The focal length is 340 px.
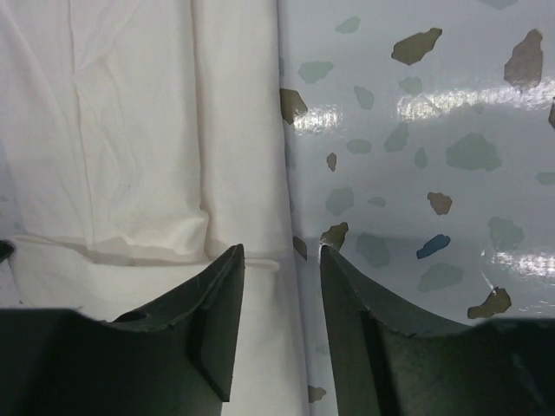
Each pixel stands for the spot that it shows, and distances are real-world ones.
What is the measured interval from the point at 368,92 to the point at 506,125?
56mm

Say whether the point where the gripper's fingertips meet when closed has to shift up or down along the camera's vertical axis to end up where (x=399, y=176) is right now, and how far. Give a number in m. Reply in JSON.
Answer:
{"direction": "up", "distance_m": 0.034}

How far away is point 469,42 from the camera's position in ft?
0.425

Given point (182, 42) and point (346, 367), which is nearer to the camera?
point (346, 367)

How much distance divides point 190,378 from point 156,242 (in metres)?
0.153

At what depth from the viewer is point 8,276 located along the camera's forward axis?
0.340 m

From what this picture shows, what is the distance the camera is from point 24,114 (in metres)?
0.272

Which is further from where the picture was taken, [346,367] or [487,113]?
[487,113]

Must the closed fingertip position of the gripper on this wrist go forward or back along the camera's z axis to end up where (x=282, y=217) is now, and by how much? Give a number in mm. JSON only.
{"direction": "forward", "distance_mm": 28}

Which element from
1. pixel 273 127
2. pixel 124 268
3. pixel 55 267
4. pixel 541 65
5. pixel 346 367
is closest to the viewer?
pixel 346 367

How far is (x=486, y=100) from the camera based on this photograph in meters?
0.131

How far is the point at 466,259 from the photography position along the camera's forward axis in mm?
145

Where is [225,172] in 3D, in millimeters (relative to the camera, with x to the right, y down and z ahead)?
(-32, -23, 188)

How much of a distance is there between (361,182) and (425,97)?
0.045m

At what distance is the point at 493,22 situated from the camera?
0.410 feet

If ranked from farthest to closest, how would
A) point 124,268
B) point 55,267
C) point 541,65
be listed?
point 55,267, point 124,268, point 541,65

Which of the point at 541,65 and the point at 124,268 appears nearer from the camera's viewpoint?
the point at 541,65

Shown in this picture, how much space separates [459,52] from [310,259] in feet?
0.372

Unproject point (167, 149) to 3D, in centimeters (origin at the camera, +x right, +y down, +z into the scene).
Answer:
(-6.5, -3.6, 19.0)

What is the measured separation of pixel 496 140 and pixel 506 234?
0.038 meters

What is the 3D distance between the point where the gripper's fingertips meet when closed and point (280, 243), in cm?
3.1

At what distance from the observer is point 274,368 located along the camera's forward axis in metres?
0.189

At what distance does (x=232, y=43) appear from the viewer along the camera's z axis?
0.174 m

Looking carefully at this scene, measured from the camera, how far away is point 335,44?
152 mm

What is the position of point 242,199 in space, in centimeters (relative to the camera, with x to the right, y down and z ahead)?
(-2.3, -0.7, 18.5)

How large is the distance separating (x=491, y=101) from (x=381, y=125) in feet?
0.138

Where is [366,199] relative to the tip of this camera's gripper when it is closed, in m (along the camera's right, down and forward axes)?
(0.040, -0.024, 0.011)
